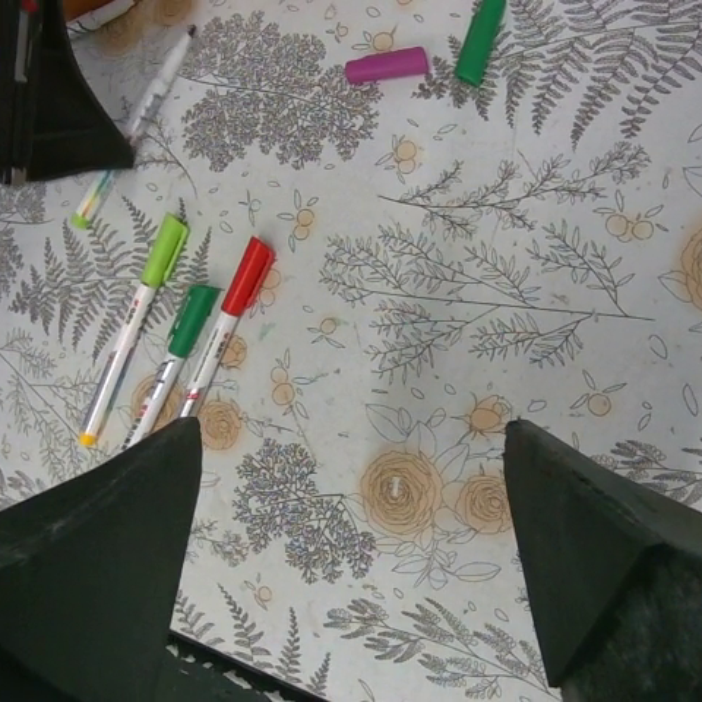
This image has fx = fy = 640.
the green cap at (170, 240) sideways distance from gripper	10.2 cm left
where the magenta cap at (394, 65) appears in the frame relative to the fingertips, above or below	Above
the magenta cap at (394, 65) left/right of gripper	Right
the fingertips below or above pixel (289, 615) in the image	Above
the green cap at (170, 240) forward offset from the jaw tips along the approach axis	19.1 cm
